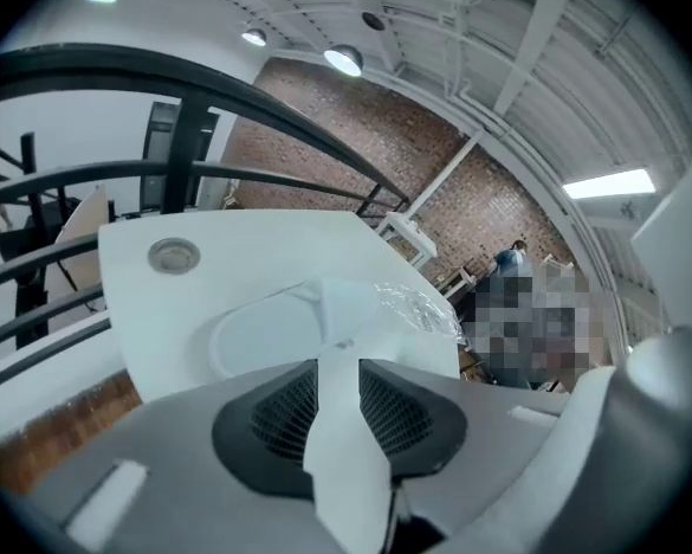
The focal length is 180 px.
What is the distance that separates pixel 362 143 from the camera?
273.4 cm

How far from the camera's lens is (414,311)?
1.487 feet

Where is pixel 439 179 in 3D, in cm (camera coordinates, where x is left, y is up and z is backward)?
(-139.4, 143.9, -228.4)

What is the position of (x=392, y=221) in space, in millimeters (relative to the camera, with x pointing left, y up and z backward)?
(-421, 499, -1556)

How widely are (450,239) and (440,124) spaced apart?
6.111 ft

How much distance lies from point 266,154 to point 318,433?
5087 millimetres

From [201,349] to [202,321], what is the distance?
32 millimetres

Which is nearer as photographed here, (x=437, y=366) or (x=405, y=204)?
(x=437, y=366)

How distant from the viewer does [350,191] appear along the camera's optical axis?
10.163 ft

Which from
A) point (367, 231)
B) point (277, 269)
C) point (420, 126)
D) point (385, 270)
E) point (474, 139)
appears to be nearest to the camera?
point (277, 269)

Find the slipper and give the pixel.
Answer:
(269,336)

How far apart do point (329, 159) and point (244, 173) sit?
3.292 metres

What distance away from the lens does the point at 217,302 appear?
0.582ft

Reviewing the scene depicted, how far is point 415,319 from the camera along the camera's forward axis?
0.431 m

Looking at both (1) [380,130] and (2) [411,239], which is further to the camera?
(1) [380,130]

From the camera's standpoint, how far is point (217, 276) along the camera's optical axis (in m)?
0.196

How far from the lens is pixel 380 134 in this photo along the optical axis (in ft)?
8.384

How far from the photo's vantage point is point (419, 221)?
271.0 centimetres
